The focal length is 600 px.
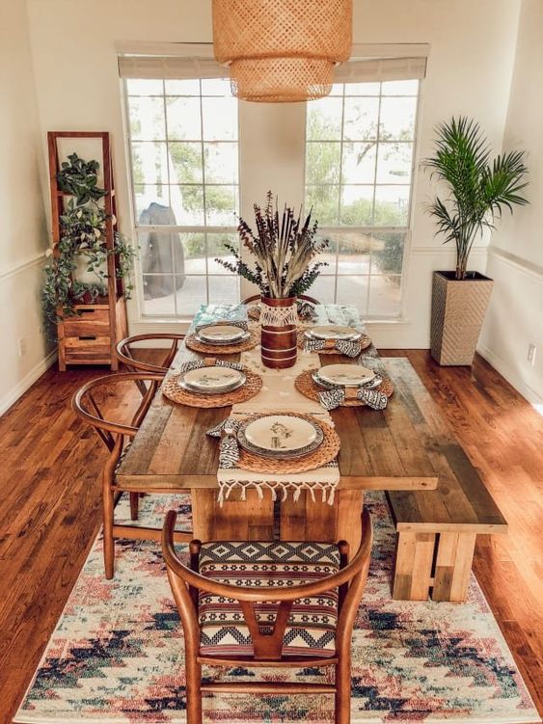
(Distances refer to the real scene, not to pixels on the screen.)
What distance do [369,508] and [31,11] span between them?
162 inches

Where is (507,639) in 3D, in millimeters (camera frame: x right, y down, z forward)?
(830, 976, 2104)

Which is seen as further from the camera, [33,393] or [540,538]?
[33,393]

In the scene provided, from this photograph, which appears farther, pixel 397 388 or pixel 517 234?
pixel 517 234

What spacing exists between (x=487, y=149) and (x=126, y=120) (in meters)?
2.80

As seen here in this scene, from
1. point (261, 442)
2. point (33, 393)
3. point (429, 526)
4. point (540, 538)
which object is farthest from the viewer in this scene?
point (33, 393)

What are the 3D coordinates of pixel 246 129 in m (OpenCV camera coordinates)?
(-0.19, -1.77, 4.57)

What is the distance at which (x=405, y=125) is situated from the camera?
466cm

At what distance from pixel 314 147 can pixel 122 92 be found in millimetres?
1513

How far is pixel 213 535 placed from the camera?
7.02 feet

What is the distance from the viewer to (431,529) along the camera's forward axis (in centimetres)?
214

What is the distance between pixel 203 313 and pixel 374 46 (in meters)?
2.60

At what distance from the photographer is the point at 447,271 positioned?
4926mm

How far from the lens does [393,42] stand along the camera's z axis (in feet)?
14.5

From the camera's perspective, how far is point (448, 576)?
88.5 inches

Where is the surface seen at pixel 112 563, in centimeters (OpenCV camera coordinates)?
(-63, 79, 236)

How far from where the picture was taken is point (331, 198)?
4832mm

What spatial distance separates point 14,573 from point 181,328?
294 centimetres

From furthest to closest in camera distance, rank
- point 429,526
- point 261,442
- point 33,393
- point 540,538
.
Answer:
point 33,393 > point 540,538 > point 429,526 > point 261,442

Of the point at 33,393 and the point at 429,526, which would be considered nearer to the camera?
the point at 429,526

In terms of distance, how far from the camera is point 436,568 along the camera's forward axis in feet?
7.36

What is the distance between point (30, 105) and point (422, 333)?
3532 millimetres

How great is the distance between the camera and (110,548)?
234cm
